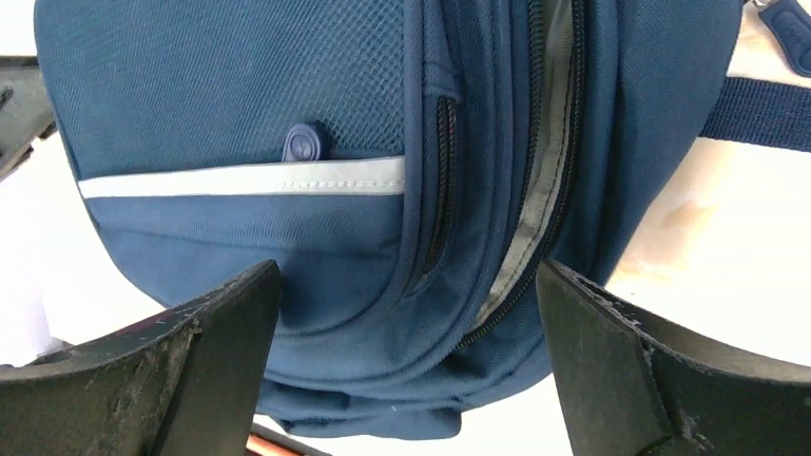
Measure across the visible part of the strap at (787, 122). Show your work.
True span ≈ 2.1 cm
Edges: (784, 147), (793, 86)
Span in the image = √((793 - 784)² + (147 - 86)²) = 62 px
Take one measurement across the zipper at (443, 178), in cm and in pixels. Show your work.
True span ≈ 5.0 cm
Edges: (436, 263), (451, 98)
Span in the image = √((451 - 436)² + (263 - 98)²) = 166 px
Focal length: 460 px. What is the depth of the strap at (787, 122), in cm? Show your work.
Distance = focal length · true span / span in the image = 460 · 2.1 / 62 = 15.6 cm
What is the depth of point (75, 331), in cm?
59.2
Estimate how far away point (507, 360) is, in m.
0.17
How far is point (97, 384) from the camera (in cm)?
6.2
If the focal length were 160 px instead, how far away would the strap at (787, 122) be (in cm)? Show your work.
Distance = focal length · true span / span in the image = 160 · 2.1 / 62 = 5.4 cm
